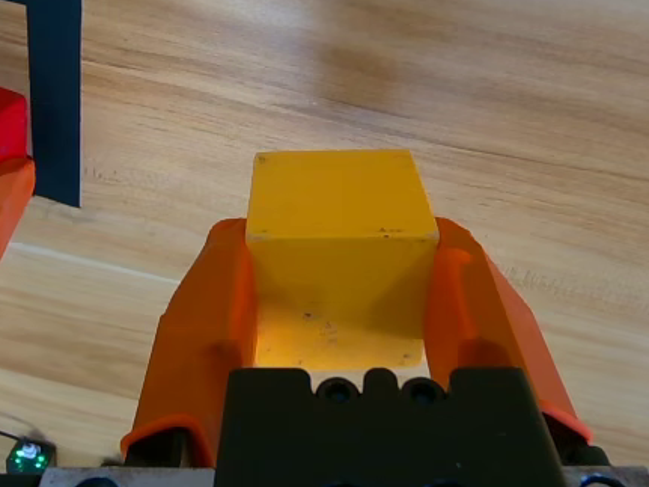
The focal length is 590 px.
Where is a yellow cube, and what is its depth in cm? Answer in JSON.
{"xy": [341, 225], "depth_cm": 12.9}
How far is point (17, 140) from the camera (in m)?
0.21
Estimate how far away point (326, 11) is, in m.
0.20
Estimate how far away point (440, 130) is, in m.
0.22
